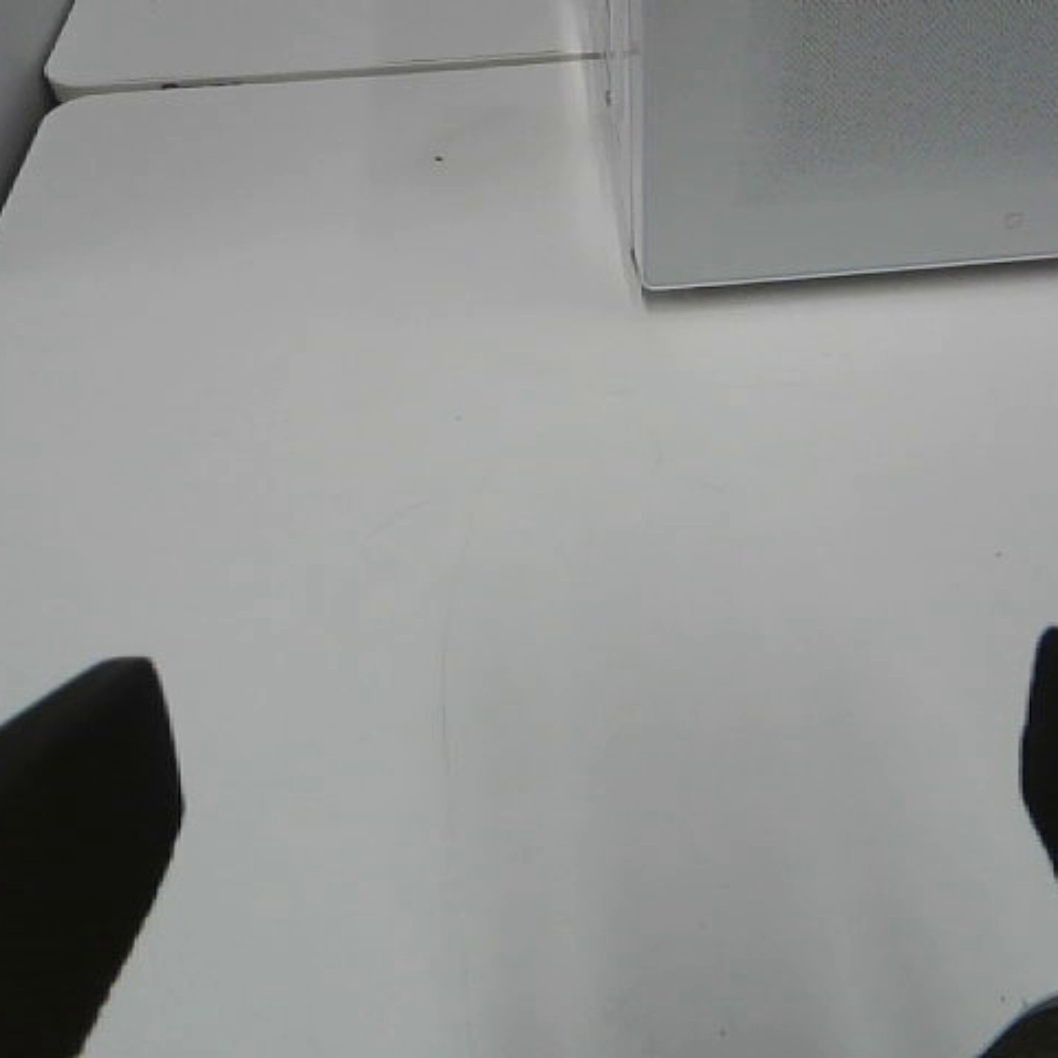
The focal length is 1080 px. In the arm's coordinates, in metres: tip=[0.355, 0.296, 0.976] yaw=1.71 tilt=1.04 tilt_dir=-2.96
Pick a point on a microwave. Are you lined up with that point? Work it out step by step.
Microwave: at (799, 137)
Going straight down, the gripper lands: below the image
Offset right in the image: about 0.078 m
Offset up in the image: about 0.373 m
Image right, in the arm's axes = (cos(yaw), sin(yaw)) = (cos(1.71), sin(1.71)) = (-0.139, 0.990)
Image up, in the arm's axes = (-sin(yaw), cos(yaw)) = (-0.990, -0.139)
Move = offset right * image right + offset up * image up = 0.078 * (-0.139, 0.990) + 0.373 * (-0.990, -0.139) = (-0.380, 0.025) m
New position = tip + move = (0.355, 0.296) + (-0.380, 0.025) = (-0.025, 0.321) m
Distance to move = sqrt((-0.380)^2 + 0.025^2) = 0.381 m
Lined up (within 0.02 m)? 0.381 >= 0.02, so no
